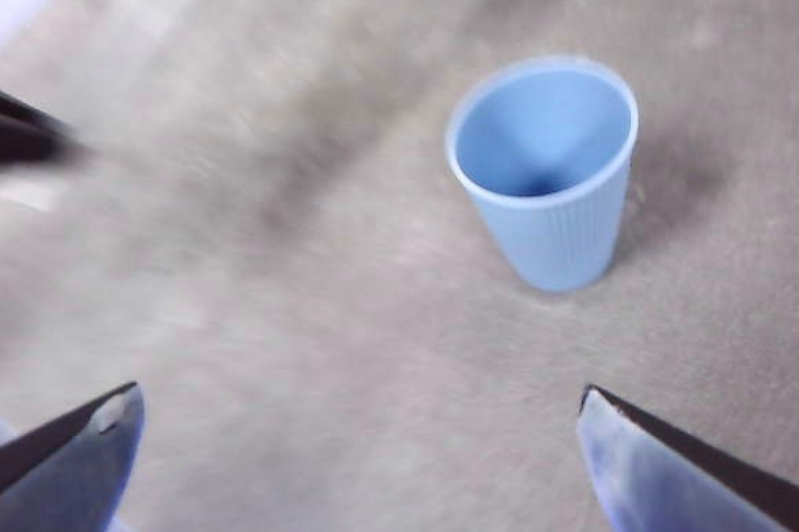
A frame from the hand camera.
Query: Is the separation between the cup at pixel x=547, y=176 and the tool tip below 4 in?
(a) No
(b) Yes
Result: (a)
